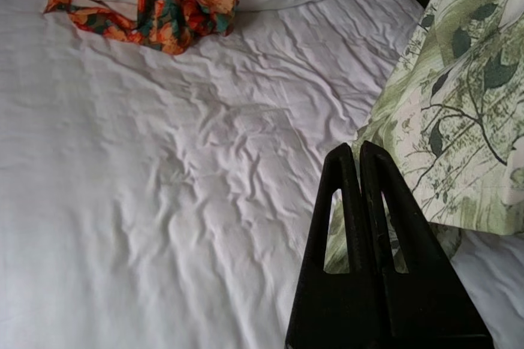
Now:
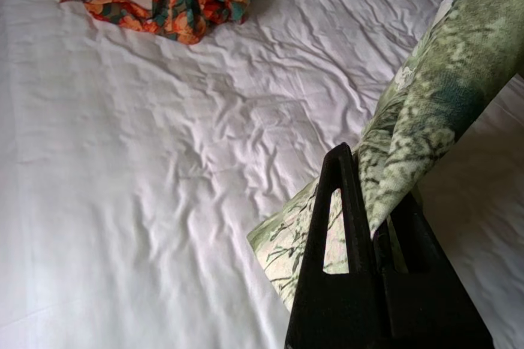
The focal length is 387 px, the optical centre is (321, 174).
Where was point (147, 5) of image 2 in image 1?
[132, 16]
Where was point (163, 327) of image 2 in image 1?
[140, 333]
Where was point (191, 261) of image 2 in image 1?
[171, 266]
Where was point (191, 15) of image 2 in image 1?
[176, 26]
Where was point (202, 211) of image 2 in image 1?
[183, 217]
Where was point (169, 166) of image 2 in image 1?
[151, 172]
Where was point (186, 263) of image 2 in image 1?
[166, 268]
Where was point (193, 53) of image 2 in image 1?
[177, 63]
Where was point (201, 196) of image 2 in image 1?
[183, 201]
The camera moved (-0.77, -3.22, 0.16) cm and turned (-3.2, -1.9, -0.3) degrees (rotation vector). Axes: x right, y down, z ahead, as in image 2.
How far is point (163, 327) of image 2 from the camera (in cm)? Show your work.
Match in image 1: (140, 333)
Lens distortion: small
Without the rotation = (140, 333) rotated by (3.2, 1.9, 0.3) degrees = (158, 305)
Disparity in y = 305 - 327 = -22 px
Pixels from centre = 305 - 174 = 131 px
Depth = (focal length * move down - pixels from centre * move ahead) / disparity = (387 * (-3.22) - 131 * 0.16) / (-22) = (-1246.14 - 20.96) / (-22) = -1267.1 / (-22) = 57.6 cm
